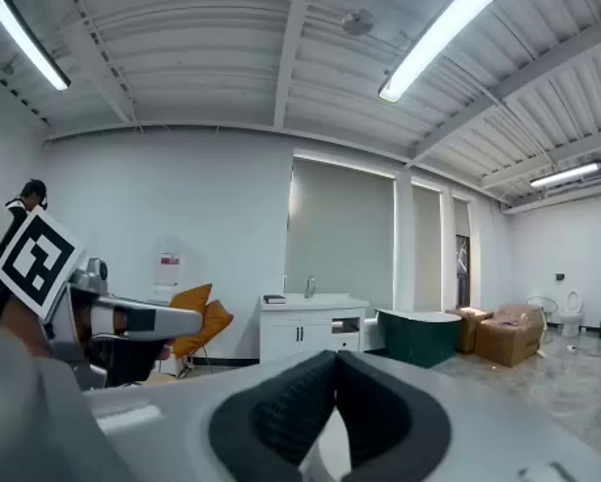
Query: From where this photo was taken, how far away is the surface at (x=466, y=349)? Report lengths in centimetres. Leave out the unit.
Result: 171.2
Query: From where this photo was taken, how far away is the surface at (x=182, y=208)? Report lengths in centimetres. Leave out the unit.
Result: 205.5
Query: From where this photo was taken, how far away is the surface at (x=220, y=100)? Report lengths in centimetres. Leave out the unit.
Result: 193.7
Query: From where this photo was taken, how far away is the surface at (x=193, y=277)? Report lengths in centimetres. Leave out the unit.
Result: 197.9
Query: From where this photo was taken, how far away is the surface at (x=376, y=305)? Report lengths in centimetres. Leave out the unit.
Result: 235.1
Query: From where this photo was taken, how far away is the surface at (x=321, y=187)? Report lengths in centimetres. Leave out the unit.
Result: 242.6
